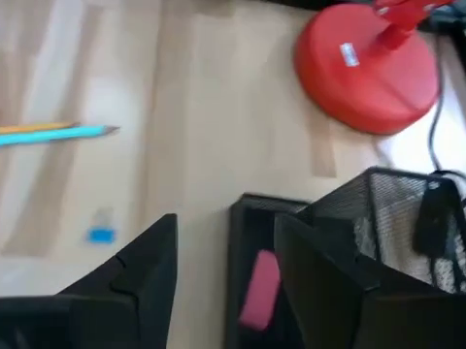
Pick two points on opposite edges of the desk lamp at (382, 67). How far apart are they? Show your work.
Physical span ≈ 14.2 cm
Edge pixels: (294, 67), (435, 67)
Apparent span = 435 - 294 = 141 px
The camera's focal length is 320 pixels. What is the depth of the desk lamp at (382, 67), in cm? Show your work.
Depth = focal length · physical span / apparent span = 320 · 14.2 / 141 = 32.2 cm
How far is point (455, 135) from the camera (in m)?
0.32
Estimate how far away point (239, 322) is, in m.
0.21
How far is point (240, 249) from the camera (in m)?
0.23
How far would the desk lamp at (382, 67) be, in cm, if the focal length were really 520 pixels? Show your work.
Depth = focal length · physical span / apparent span = 520 · 14.2 / 141 = 52.4 cm
